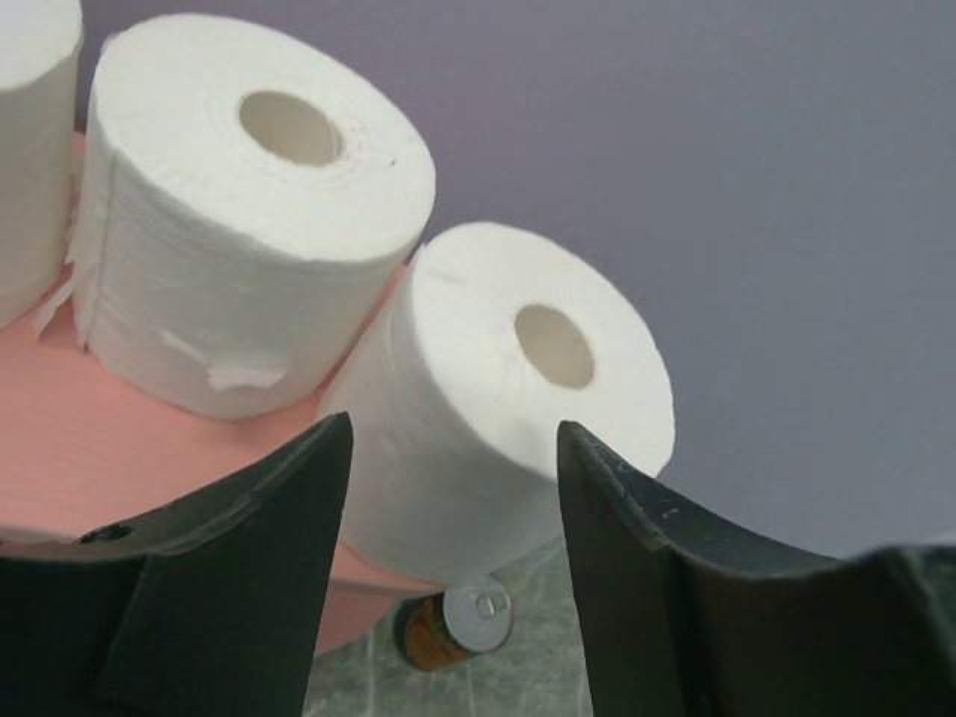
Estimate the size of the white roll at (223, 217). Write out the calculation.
Real size ~ 13.9 cm
Endpoints: (139, 387), (309, 46)
Size in the image = sqrt((309 - 139)**2 + (387 - 46)**2) = 381 px
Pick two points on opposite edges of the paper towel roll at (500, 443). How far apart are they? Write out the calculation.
Real size ~ 10.4 cm
Endpoints: (400, 283), (557, 534)
Size in the image = sqrt((557 - 400)**2 + (534 - 283)**2) = 296 px
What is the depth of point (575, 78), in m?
0.329
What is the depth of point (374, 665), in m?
0.554
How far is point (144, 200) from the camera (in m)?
0.154
